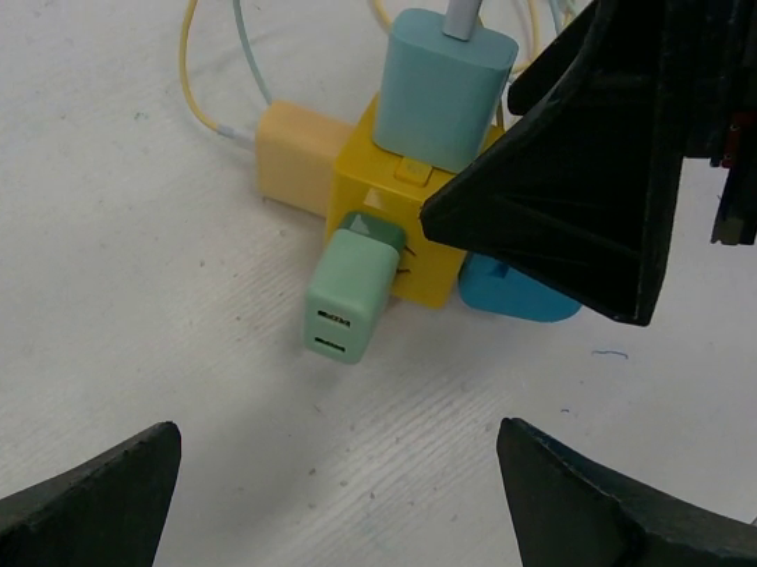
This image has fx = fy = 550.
### In a top-to-bottom list of what's in the photo, would the green plug be placed ahead of the socket?
no

### Suppose the gripper picks items starting from the bottom of the frame and working up. Which of the socket or the green plug does it pick first?
the green plug

